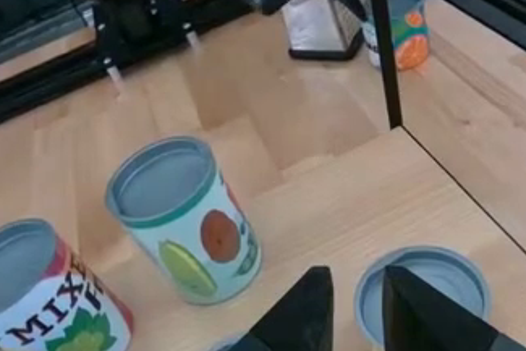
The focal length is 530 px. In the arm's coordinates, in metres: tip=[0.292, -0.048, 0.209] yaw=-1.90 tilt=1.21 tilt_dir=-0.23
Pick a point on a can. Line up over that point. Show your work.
Can: pixel (26, 295)
Going straight down, the gripper lands: below the picture
Error right in the picture: about -0.173 m
Error up in the picture: about 0.088 m
Picture right, in the arm's axes = (cos(yaw), sin(yaw)) = (cos(-1.90), sin(-1.90)) = (-0.323, -0.946)
Picture up, in the arm's axes = (-sin(yaw), cos(yaw)) = (0.946, -0.323)
Move = error right * picture right + error up * picture up = -0.173 * (-0.323, -0.946) + 0.088 * (0.946, -0.323) = (0.139, 0.135) m
Goal = tip + move = (0.292, -0.048) + (0.139, 0.135) = (0.431, 0.087) m
Length of the move = sqrt(0.139^2 + 0.135^2) = 0.194 m
Lined up before moving (within 0.02 m)? 0.194 >= 0.02, so no
